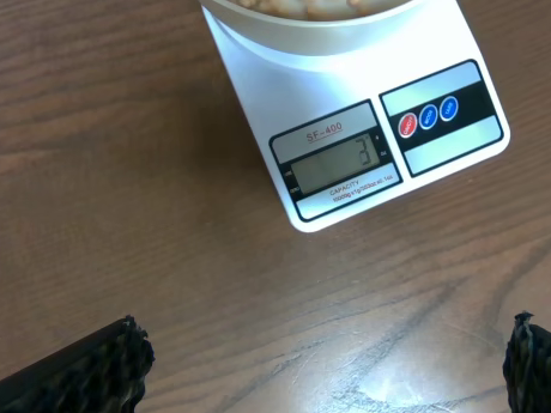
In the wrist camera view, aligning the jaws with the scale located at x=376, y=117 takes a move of 29 mm right and 18 mm up.
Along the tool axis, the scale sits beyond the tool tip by 167 mm.
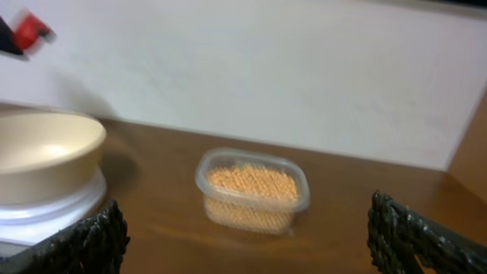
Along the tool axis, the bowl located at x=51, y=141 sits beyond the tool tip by 266 mm.
